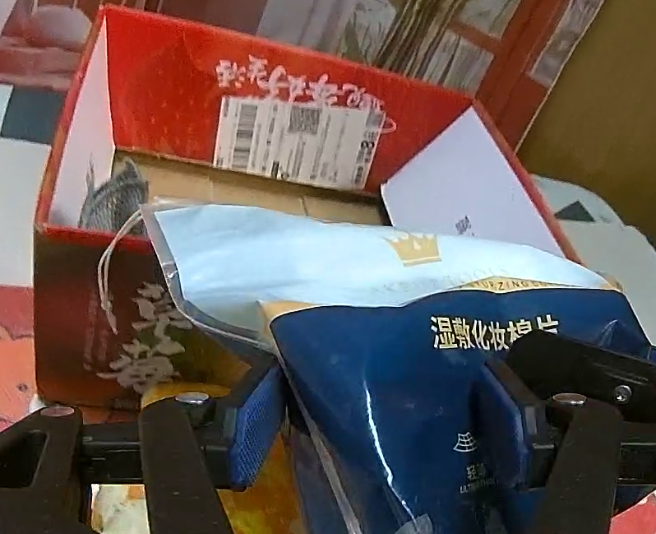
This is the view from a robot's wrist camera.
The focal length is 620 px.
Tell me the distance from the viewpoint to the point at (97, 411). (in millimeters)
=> 321 millimeters.
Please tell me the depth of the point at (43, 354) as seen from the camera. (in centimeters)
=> 28.3 centimeters.
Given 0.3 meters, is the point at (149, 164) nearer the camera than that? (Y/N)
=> N.
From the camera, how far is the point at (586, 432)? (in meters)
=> 0.089 meters.
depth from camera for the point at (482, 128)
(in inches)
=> 18.6 inches.
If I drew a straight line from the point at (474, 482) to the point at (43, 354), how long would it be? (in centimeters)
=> 22.8 centimeters.
